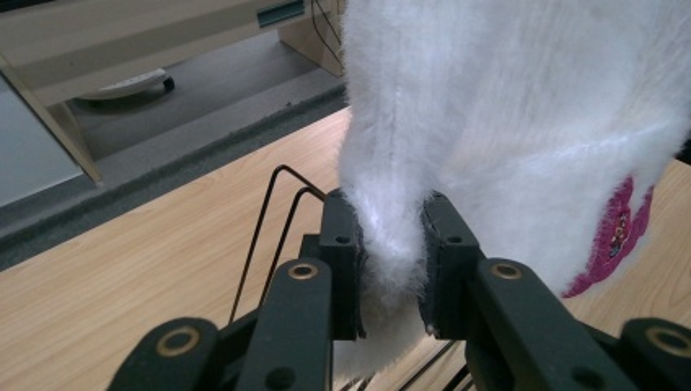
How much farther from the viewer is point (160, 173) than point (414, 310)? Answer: 1255mm
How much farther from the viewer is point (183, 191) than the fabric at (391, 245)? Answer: 371mm
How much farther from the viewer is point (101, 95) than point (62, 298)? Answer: 1184mm
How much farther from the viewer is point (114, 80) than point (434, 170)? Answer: 1089mm
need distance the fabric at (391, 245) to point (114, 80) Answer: 1410mm
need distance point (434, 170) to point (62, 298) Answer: 429mm
